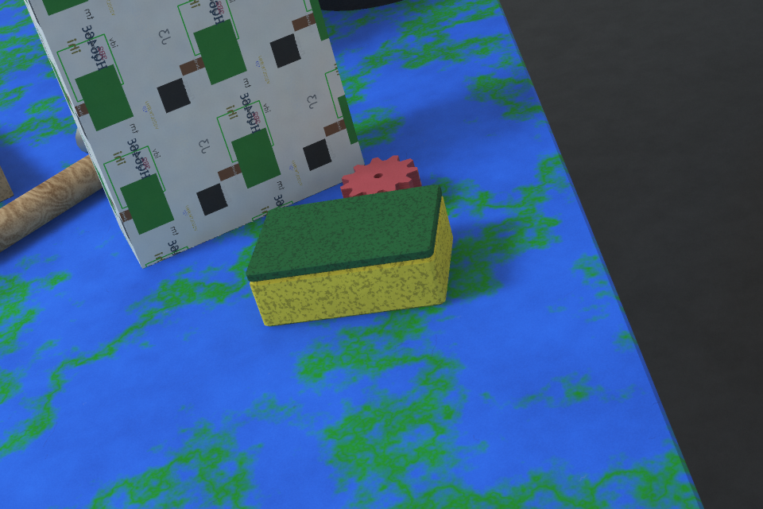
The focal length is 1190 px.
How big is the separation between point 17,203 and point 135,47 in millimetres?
181

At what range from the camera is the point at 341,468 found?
537 mm

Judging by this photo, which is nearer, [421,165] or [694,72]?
[421,165]

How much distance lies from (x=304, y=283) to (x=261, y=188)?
133mm

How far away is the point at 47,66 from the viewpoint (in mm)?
1084

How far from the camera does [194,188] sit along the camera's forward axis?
72.1 cm

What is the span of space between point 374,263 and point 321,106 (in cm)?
15.8

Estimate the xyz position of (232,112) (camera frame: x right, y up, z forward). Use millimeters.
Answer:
(-89, 85, 711)

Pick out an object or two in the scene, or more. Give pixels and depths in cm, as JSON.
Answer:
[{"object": "sponge", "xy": [352, 257], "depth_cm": 61.3}]

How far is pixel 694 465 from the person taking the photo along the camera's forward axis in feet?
4.96

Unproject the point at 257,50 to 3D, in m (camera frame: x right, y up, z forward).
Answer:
(-0.073, 0.120, 0.701)

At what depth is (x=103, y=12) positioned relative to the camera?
65.6 cm

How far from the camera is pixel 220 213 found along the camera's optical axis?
0.73 metres

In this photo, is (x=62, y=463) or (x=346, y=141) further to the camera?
(x=346, y=141)

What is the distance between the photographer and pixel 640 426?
0.51 metres

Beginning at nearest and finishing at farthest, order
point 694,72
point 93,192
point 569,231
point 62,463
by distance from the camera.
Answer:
point 62,463 < point 569,231 < point 93,192 < point 694,72

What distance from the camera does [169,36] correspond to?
676mm

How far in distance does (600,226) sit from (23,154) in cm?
127.0
